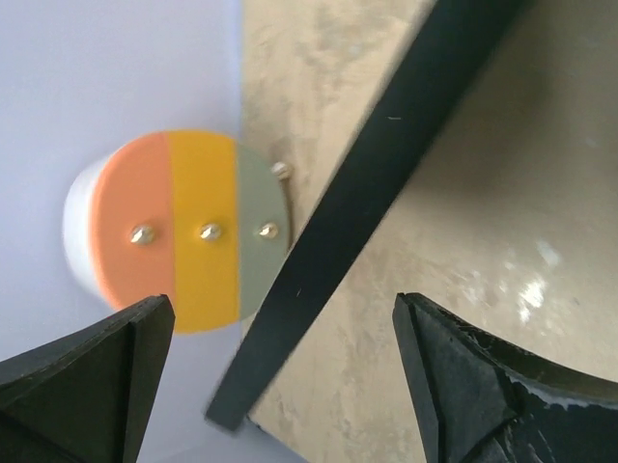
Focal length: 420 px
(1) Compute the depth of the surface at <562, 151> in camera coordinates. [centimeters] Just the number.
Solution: 31.5
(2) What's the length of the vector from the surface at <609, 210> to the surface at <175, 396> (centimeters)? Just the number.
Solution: 63.3
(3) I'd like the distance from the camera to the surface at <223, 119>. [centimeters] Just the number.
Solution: 66.6
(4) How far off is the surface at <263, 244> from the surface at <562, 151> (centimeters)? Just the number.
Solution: 33.2
